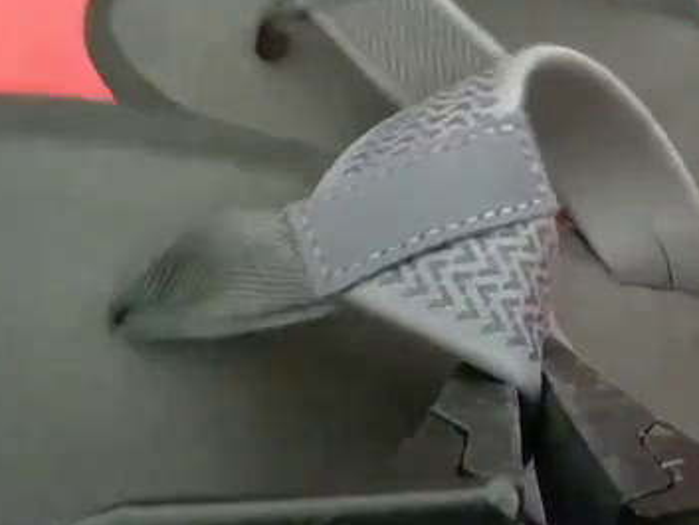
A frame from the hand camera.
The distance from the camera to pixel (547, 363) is 8.9 cm.
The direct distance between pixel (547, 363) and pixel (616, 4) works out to 17.7 cm.
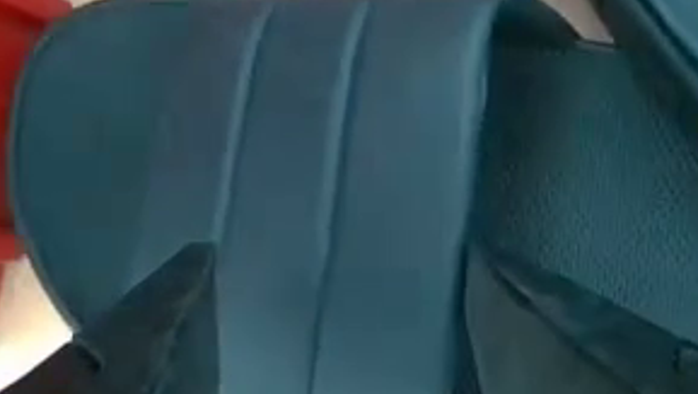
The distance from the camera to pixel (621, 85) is 16.8 cm.
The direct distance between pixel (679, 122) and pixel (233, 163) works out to 9.1 cm.
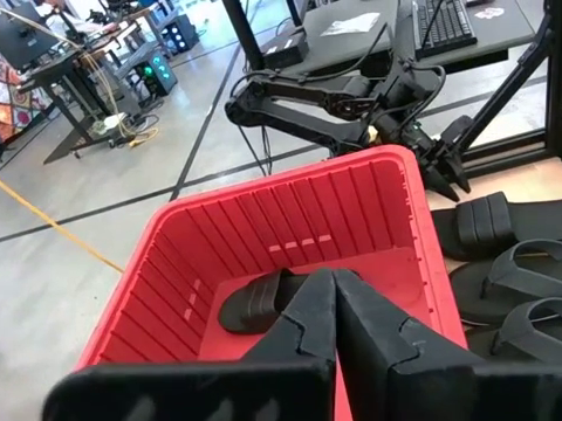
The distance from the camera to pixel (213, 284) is 74.1 cm.
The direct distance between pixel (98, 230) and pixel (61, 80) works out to 227.4 cm.
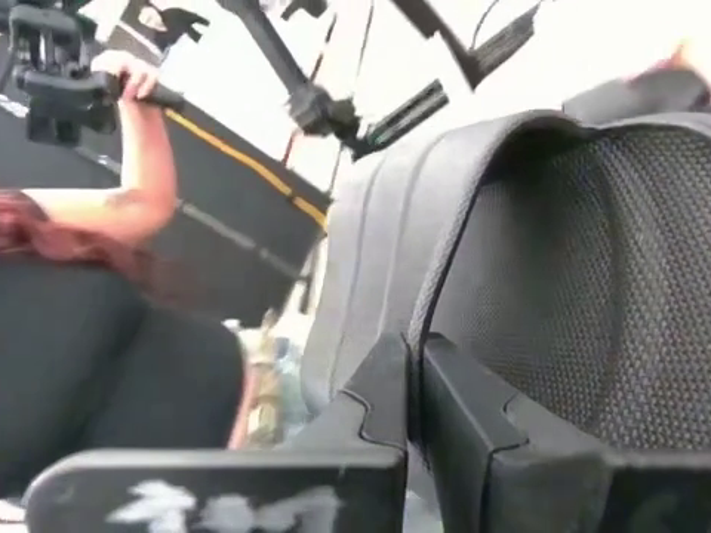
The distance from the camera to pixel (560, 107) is 55.0 cm.
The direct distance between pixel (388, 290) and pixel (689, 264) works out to 7.1 cm.
